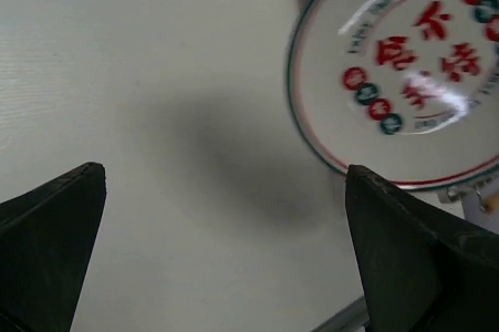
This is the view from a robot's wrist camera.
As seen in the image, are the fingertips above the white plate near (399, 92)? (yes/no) No.
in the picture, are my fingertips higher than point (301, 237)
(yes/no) Yes.
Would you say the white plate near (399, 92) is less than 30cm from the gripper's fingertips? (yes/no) Yes.
